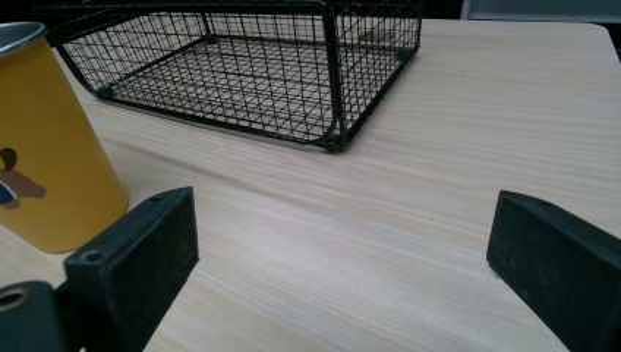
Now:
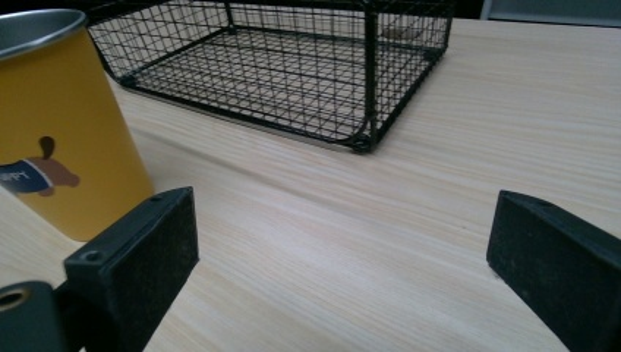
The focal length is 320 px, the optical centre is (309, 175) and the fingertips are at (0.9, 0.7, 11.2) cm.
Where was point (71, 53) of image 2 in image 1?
[28, 64]
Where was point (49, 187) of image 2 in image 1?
[13, 199]
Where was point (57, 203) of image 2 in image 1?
[25, 215]
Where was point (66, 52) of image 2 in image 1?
[23, 63]
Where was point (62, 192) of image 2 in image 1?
[28, 204]
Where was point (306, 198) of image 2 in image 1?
[279, 199]
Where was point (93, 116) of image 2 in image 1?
[57, 126]
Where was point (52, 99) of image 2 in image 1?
[11, 111]
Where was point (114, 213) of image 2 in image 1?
[90, 224]
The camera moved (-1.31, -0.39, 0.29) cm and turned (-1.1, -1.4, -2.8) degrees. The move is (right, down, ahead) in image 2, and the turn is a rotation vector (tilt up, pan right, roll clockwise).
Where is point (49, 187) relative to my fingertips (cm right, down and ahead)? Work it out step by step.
Match in image 1: (13, 199)
Lens distortion: small
With the camera's turn undone = (13, 199) rotated by (1.1, 1.4, 2.8) degrees = (27, 178)
Disparity in x = 27 - 49 = -22 px
Pixels from centre = 27 - 309 = -282 px
Depth = (focal length * move right - pixels from centre * move ahead) / disparity = (320 * (-1.31) - (-282) * 0.29) / (-22) = (-419.2 - (-81.78)) / (-22) = -337.42 / (-22) = 15.3 cm
Right of the camera ≈ -12.6 cm
Down from the camera ≈ 0.5 cm
From the fingertips = (right, down, depth) - fingertips = (-12.6, 0.5, 15.3) - (0.9, 0.7, 11.2) = (-13.5, -0.2, 4.1) cm
If I closed now, would that point be between the fingertips? no
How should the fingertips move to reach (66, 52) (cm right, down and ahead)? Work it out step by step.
Match in image 1: (23, 63)
Lens distortion: small
With the camera's turn undone = (23, 63) rotated by (1.1, 1.4, 2.8) degrees = (41, 45)
Disparity in x = 41 - 66 = -25 px
Pixels from centre = 41 - 309 = -268 px
Depth = (focal length * move right - pixels from centre * move ahead) / disparity = (320 * (-1.31) - (-268) * 0.29) / (-25) = (-419.2 - (-77.72)) / (-25) = -341.48 / (-25) = 13.7 cm
Right of the camera ≈ -10.6 cm
Down from the camera ≈ -5.3 cm
From the fingertips = (right, down, depth) - fingertips = (-10.6, -5.3, 13.7) - (0.9, 0.7, 11.2) = (-11.5, -6.0, 2.5) cm
If I closed now, would that point be between the fingertips? no
